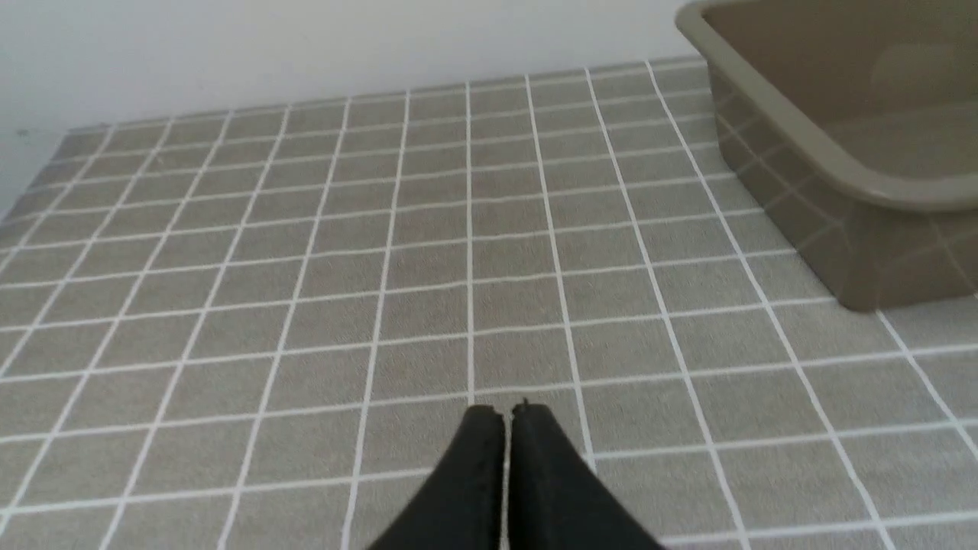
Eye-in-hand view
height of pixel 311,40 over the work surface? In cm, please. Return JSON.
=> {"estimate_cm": 4.7}
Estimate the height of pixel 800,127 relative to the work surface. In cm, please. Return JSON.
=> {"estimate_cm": 8.9}
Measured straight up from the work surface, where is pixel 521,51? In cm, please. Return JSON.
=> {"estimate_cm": 1.9}
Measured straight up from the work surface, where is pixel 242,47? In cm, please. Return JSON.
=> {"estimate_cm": 4.7}
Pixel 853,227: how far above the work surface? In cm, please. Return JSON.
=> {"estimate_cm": 5.6}
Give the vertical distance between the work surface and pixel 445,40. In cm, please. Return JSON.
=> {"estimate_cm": 3.5}
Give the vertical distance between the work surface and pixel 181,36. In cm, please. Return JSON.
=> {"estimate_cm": 6.1}
